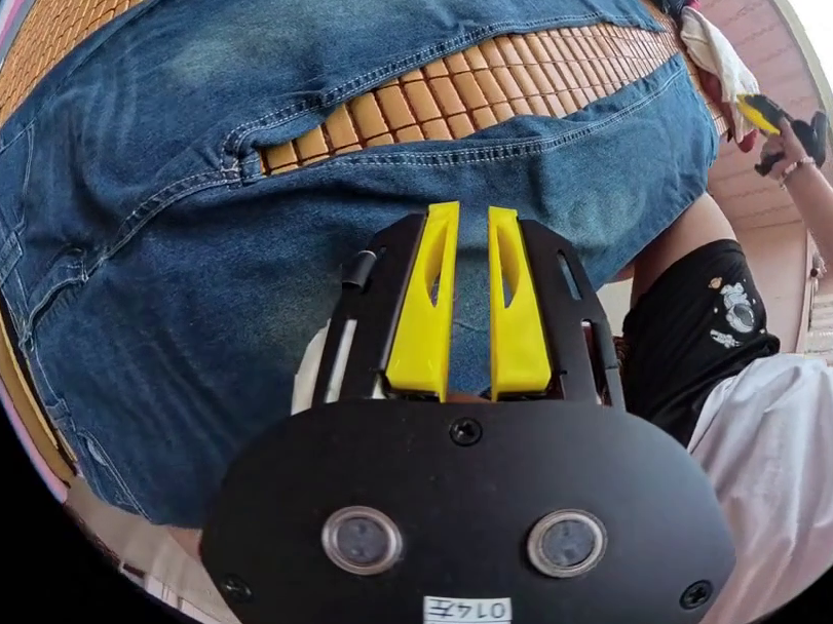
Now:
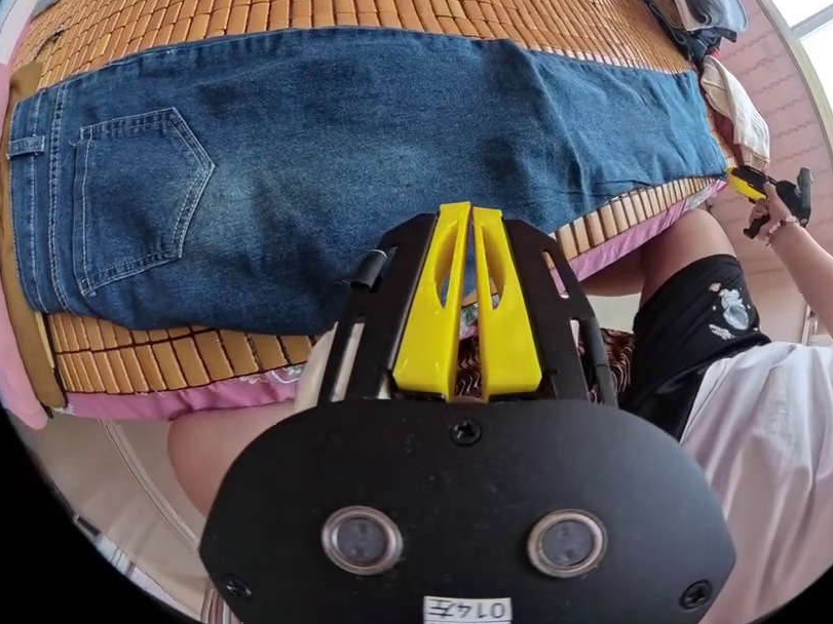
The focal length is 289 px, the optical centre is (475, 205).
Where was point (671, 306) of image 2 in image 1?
[670, 305]
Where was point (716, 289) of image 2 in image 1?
[717, 286]
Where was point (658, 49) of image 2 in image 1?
[630, 3]
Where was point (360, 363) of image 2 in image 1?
on the gripper
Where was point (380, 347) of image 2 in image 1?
on the gripper
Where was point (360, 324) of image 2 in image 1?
on the gripper
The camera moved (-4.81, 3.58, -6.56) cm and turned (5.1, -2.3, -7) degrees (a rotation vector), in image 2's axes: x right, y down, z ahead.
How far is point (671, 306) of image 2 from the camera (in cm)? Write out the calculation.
Match in image 1: (670, 305)
Lens distortion: too large to triangulate
Estimated depth ≈ 32.8 cm
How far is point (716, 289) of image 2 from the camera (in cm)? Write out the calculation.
Match in image 1: (717, 286)
Lens distortion: too large to triangulate
Estimated depth ≈ 30.3 cm
